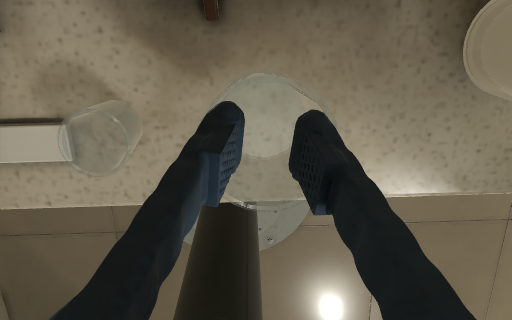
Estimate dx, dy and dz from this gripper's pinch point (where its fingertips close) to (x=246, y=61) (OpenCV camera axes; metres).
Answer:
(-0.012, -0.062, 0.102)

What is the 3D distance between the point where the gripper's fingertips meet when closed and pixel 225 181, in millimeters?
34

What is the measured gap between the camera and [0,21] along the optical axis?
26.6 cm

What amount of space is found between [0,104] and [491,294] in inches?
65.47

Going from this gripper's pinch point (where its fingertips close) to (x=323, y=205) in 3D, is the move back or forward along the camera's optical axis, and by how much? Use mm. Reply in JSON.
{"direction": "back", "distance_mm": 28}

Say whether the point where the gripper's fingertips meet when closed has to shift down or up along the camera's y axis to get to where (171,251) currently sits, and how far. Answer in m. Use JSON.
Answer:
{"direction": "down", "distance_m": 0.037}

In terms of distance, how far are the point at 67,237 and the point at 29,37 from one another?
1195 millimetres

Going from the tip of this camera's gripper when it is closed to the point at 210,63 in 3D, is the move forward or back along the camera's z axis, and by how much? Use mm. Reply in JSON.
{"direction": "forward", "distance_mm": 102}

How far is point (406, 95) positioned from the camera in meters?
0.29

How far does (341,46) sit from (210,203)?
0.596 ft

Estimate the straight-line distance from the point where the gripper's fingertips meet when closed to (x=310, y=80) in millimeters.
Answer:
124

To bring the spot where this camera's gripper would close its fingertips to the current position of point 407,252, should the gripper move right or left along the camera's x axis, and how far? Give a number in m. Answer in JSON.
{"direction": "right", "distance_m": 0.037}

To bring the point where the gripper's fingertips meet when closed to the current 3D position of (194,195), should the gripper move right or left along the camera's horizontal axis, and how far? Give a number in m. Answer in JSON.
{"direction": "left", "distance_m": 0.026}

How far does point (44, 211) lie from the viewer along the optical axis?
4.157 ft

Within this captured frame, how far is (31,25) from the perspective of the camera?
0.27 m

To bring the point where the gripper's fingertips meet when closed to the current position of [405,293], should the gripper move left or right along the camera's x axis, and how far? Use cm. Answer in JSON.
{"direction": "right", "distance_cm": 3.3}

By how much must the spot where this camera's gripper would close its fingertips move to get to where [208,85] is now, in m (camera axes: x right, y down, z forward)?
(-0.041, -0.046, 0.108)

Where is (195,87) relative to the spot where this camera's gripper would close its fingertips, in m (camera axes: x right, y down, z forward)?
(-0.051, -0.044, 0.108)

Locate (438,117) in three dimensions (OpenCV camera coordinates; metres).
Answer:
(0.143, -0.033, 0.297)

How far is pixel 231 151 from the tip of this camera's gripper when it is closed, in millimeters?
28
